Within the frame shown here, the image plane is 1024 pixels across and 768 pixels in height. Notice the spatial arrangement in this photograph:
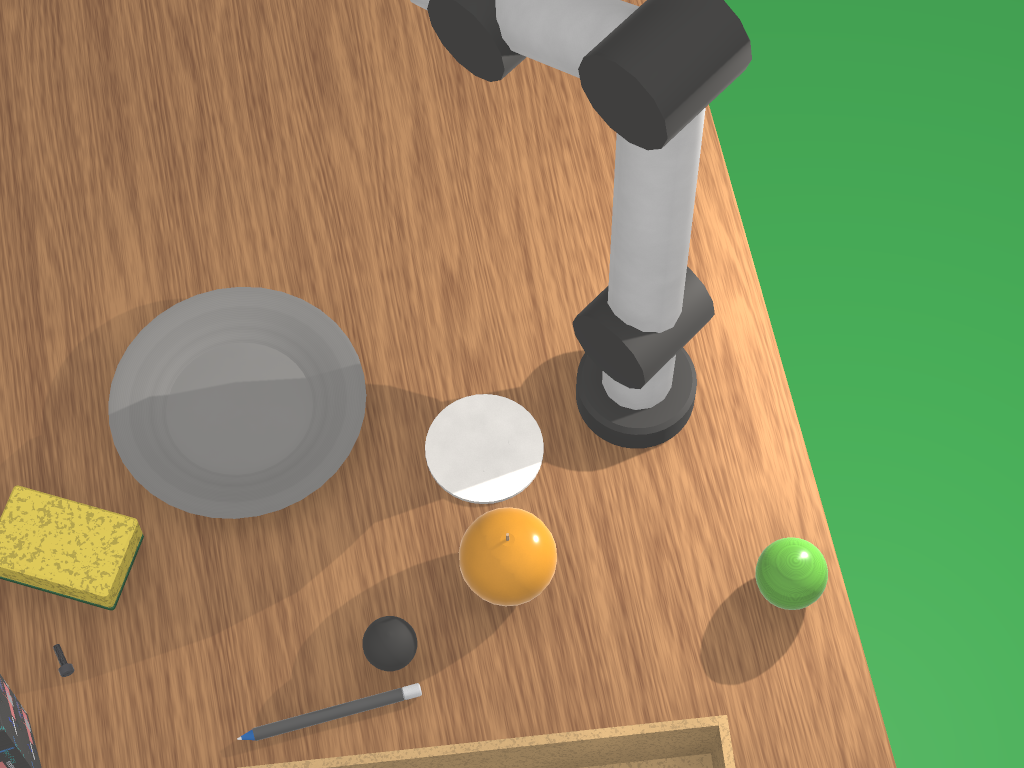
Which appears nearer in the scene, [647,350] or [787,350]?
[647,350]

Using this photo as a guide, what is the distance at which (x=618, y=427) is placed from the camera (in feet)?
5.691

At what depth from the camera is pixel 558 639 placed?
1.690m

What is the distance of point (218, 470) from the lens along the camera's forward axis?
5.745 feet

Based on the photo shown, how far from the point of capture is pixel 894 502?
2556 mm

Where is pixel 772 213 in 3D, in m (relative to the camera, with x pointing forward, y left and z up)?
(2.733, -0.332, 0.217)

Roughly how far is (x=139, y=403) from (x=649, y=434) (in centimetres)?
42.1

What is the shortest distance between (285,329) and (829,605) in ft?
1.655

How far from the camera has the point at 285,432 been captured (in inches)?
69.53

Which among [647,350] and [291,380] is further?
[291,380]

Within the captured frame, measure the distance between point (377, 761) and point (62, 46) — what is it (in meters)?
0.757

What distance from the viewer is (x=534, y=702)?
166.7cm

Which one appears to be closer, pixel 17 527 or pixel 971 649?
pixel 17 527

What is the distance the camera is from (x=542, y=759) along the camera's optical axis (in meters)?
1.610

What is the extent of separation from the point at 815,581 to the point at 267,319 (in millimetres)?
508

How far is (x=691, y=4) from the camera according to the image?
133.4cm

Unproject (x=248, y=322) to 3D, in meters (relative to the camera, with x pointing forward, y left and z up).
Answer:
(1.805, 0.222, 0.052)

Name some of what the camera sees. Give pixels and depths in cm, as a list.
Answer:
- ball [791, 573]: 165.6 cm
- sponge [67, 547]: 168.9 cm
